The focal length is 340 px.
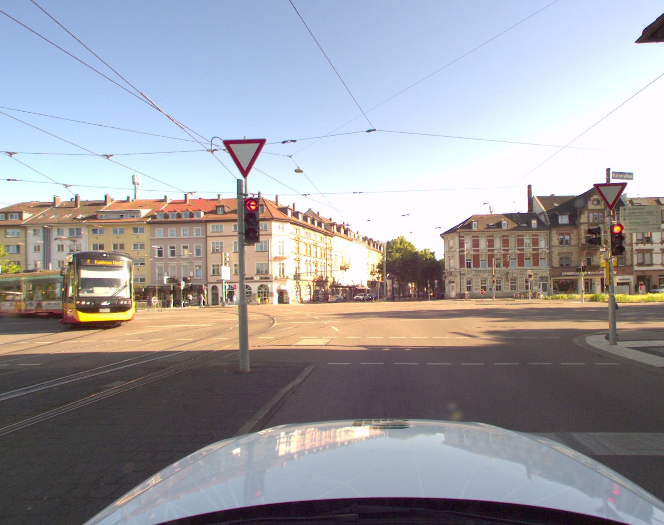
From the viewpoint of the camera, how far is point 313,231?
70.3 meters

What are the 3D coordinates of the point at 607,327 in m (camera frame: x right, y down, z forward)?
(10.39, 2.37, 11.50)

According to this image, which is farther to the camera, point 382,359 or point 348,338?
point 348,338

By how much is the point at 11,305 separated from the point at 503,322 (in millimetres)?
34248

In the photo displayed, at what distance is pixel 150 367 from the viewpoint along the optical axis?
23.4 ft

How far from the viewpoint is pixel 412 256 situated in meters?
67.6

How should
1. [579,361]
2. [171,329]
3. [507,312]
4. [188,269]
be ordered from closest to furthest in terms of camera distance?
[579,361]
[171,329]
[507,312]
[188,269]

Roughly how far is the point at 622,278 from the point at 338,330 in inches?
2427

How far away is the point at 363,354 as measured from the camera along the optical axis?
7.72m

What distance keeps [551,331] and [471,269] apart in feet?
153

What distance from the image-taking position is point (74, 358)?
8713 millimetres

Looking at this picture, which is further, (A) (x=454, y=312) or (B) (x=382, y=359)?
(A) (x=454, y=312)

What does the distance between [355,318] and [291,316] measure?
15.3 ft

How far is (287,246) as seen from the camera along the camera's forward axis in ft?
201

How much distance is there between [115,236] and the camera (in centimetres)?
6437

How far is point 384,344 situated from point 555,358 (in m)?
4.20

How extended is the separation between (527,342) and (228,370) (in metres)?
7.81

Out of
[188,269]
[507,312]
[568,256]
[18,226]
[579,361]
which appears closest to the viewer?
[579,361]

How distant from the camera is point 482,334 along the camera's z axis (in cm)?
1071

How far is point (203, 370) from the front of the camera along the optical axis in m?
6.58

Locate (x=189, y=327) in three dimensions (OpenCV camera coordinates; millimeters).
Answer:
(-6099, 2850, 15769)

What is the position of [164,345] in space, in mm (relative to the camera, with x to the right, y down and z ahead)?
(-4692, 2378, 10381)

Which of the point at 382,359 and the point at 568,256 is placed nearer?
the point at 382,359
